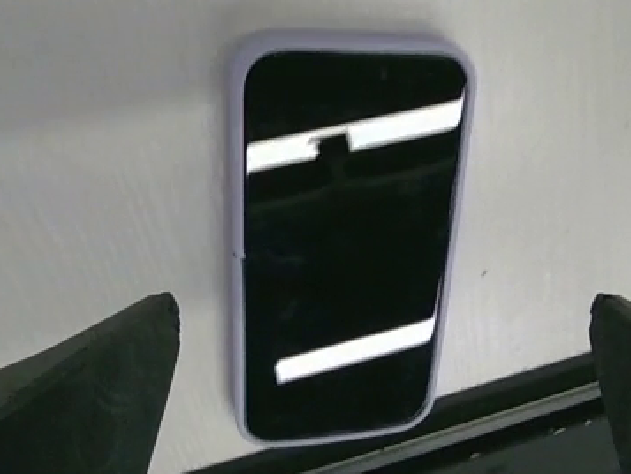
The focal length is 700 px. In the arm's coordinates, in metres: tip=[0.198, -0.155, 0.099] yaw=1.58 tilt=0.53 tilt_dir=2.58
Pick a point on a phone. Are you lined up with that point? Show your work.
Phone: at (349, 129)
Where the gripper would land: (311, 179)
Error right in the image ~ 0.012 m
Error up in the image ~ 0.016 m
Image right, in the arm's axes = (cos(yaw), sin(yaw)) = (cos(1.58), sin(1.58)) = (-0.009, 1.000)
Image up, in the arm's axes = (-sin(yaw), cos(yaw)) = (-1.000, -0.009)
Move = error right * image right + error up * image up = 0.012 * (-0.009, 1.000) + 0.016 * (-1.000, -0.009) = (-0.016, 0.012) m
Goal = tip + move = (0.198, -0.155) + (-0.016, 0.012) = (0.182, -0.143) m
Distance to move = sqrt((-0.016)**2 + 0.012**2) = 0.02000 m
Lined up (within 0.02 m)? 0.02000 >= 0.02, so no
